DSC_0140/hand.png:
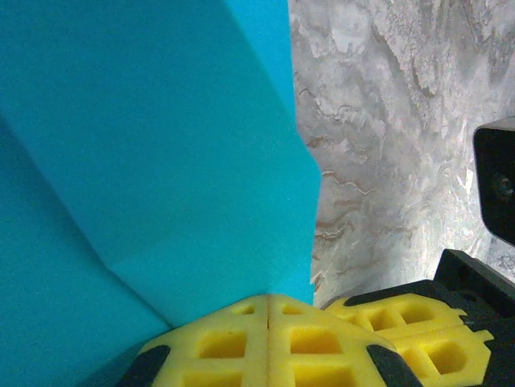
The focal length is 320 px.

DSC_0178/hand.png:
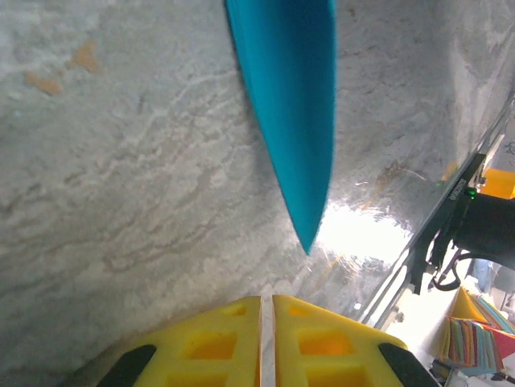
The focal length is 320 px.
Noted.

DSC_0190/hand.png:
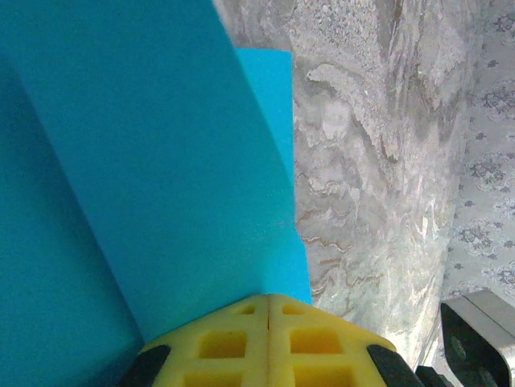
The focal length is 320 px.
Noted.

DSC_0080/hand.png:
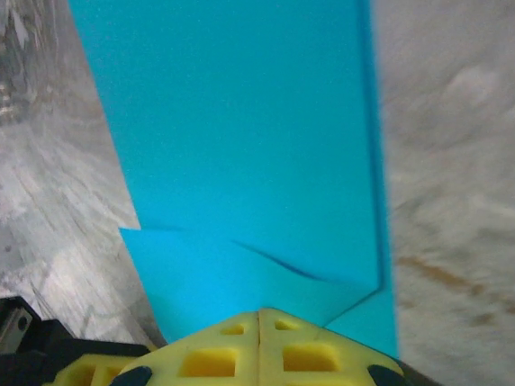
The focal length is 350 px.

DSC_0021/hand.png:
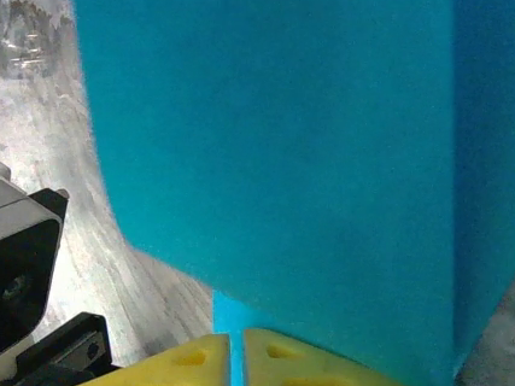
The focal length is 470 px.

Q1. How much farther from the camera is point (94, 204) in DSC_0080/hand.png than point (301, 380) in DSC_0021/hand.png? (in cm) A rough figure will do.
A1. 11 cm

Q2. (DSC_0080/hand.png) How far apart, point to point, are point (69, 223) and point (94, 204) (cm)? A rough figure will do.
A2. 8 cm

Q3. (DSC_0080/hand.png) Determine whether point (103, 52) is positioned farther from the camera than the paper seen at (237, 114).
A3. yes

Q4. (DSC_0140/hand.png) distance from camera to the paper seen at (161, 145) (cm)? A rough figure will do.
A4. 6 cm

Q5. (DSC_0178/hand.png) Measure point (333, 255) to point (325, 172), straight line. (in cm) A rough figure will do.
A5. 6 cm

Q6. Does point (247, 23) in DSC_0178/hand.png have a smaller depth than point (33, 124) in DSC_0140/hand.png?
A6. no

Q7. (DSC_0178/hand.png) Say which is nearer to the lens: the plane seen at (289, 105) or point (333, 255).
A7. the plane seen at (289, 105)

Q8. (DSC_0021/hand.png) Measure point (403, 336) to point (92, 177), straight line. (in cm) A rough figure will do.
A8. 17 cm

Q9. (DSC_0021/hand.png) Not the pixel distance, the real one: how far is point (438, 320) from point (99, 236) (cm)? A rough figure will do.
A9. 18 cm

